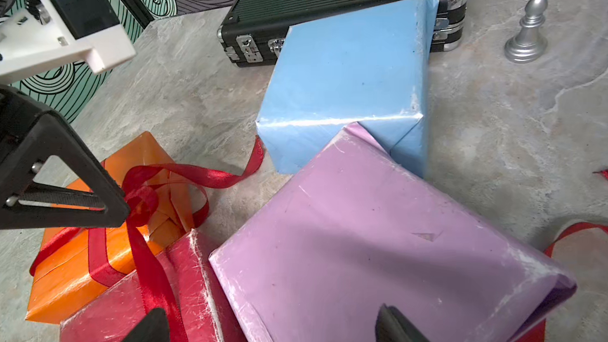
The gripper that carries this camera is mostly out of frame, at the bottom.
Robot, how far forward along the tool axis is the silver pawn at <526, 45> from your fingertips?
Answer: About 0.216 meters, forward only.
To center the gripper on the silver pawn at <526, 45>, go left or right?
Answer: Right, I think.
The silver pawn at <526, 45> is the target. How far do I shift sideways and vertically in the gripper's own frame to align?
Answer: It's 0.240 meters right and 0.065 meters up in the gripper's frame.
